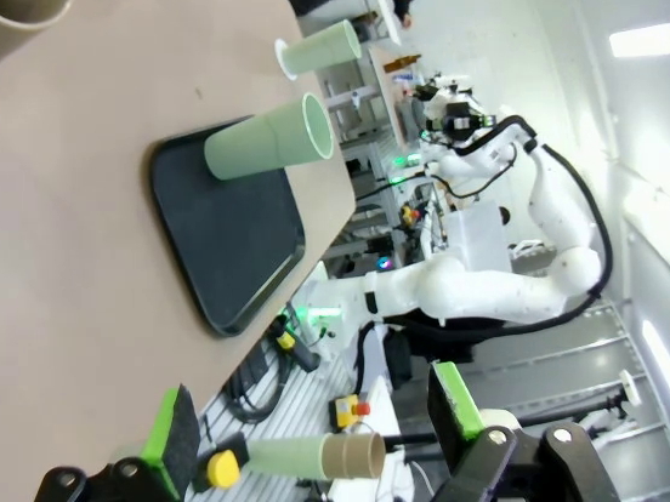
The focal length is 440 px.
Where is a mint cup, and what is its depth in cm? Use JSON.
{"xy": [291, 135], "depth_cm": 52.5}
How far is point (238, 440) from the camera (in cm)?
72.8
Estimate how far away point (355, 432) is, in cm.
109.3
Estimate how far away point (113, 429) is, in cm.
35.7
